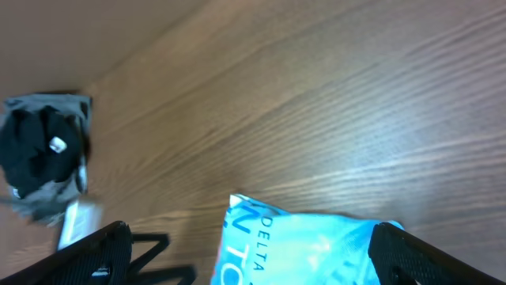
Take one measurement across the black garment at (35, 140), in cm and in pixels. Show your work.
True span ~ 17.9 cm
Endpoints: (23, 110), (52, 180)
Span in the image = sqrt((52 - 23)**2 + (180 - 110)**2) = 76 px
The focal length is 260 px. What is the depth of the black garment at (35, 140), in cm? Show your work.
Depth = focal length * true span / span in the image = 260 * 17.9 / 76 = 61.2 cm
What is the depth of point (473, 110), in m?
0.269
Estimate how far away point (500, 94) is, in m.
0.260
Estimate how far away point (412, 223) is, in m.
0.284
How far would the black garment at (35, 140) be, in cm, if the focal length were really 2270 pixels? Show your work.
Depth = focal length * true span / span in the image = 2270 * 17.9 / 76 = 534.6 cm
